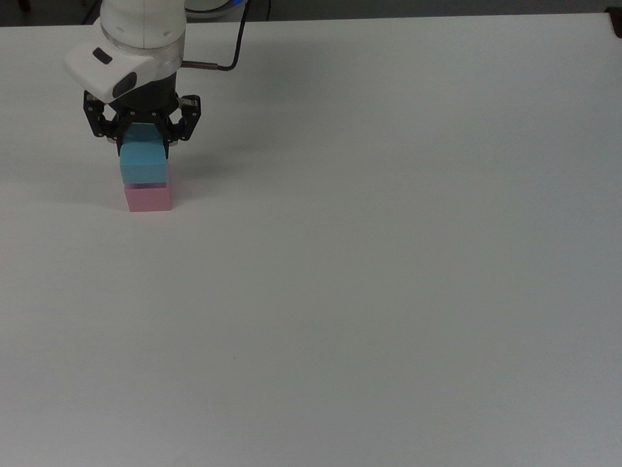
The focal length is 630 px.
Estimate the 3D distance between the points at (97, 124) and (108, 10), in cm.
18.5
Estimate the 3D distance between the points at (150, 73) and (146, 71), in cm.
0.7
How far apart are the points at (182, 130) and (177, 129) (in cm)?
1.3
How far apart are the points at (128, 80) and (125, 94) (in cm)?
6.1
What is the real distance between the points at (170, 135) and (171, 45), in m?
0.17
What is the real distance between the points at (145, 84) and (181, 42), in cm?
6.2
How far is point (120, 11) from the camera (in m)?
0.60
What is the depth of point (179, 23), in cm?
63.7
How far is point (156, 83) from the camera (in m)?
0.69
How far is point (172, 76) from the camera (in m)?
0.70
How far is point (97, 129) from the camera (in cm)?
78.5
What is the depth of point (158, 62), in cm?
65.6
